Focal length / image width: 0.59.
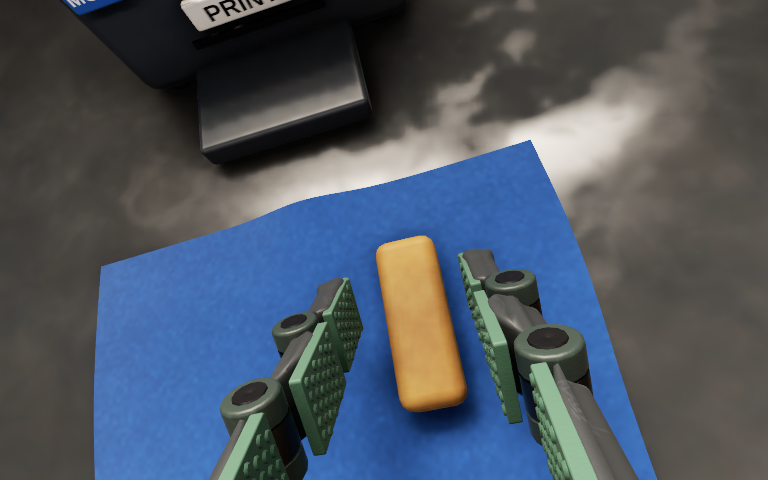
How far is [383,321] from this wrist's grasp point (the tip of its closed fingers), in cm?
5.5

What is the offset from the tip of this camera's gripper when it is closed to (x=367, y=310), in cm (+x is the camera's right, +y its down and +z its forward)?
(-1.7, 0.7, 5.7)

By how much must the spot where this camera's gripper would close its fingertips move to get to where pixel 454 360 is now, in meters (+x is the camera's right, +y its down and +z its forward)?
(0.020, 0.022, 0.018)

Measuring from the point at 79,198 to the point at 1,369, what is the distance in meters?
0.107

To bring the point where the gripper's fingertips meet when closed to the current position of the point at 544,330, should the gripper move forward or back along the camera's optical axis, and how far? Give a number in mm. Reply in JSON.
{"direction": "back", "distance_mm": 59}

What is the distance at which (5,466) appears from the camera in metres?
0.236

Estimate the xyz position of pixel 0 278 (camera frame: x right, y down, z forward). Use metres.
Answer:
(-0.235, 0.024, 0.280)

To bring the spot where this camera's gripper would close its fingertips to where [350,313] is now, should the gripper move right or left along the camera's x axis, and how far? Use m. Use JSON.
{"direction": "left", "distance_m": 0.022}

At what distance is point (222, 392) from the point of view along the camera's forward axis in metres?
0.225

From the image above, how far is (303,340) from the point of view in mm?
139

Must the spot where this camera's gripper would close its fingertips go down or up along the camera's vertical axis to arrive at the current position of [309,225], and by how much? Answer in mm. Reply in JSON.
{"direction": "up", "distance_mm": 35}

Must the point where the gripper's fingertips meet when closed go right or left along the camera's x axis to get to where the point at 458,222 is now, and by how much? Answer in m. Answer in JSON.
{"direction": "right", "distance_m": 0.029}

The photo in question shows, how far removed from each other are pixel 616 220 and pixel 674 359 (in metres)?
0.065

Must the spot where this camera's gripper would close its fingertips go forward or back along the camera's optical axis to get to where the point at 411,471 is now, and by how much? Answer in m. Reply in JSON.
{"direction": "forward", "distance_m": 0.024}

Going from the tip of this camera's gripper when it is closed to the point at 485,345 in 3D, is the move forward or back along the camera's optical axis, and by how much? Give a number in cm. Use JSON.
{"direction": "back", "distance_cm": 3.4}

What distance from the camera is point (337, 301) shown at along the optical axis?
0.166 metres

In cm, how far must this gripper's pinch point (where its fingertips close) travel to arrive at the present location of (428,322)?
2.7

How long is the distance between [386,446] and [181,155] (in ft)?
0.689

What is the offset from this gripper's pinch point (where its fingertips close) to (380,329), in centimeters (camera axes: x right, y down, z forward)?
(-1.1, 1.6, 5.2)

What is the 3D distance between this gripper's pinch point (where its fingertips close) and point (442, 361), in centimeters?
3.2
